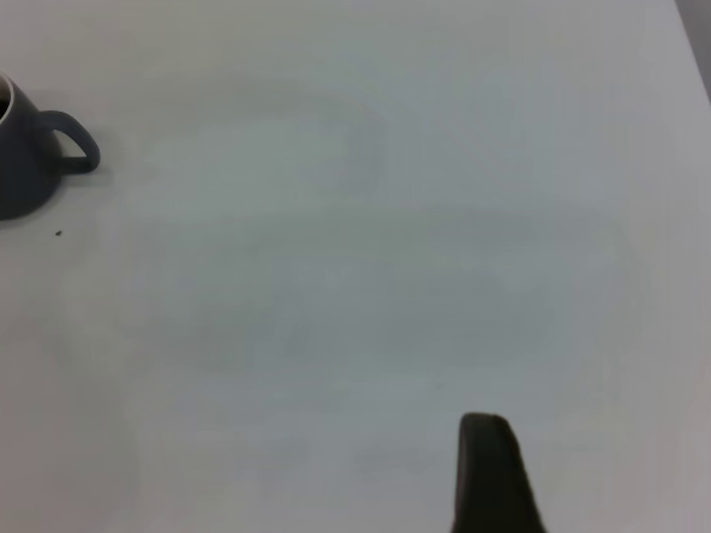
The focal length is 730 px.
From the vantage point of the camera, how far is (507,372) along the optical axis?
50.9 cm

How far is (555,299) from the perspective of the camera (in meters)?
0.537

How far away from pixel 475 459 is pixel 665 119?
58.5 centimetres

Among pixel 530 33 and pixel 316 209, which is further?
pixel 530 33

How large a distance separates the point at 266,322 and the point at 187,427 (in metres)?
0.091

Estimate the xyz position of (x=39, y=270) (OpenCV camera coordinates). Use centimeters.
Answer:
(-23.7, 0.3, 54.8)

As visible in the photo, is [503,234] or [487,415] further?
[503,234]

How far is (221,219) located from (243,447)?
18.3cm

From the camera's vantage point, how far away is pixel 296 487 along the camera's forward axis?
46.8 cm

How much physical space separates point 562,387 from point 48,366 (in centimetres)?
35.5

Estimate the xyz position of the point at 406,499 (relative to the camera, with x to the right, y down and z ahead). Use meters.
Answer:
(0.032, 0.148, 0.464)

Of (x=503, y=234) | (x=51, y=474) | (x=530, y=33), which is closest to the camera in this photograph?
(x=51, y=474)

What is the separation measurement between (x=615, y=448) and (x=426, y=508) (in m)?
0.130

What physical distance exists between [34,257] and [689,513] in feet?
1.599

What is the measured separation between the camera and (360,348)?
517 millimetres

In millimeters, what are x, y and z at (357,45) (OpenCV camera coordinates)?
(2, -201, 665)

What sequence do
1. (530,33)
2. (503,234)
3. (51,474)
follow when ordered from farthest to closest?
(530,33)
(503,234)
(51,474)

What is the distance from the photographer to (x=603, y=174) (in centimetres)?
59.2

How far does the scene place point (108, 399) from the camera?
1.631ft

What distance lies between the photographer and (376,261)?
21.77 inches

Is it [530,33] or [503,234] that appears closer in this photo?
[503,234]

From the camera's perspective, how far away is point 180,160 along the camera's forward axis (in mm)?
601

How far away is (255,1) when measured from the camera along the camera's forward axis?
2.277ft
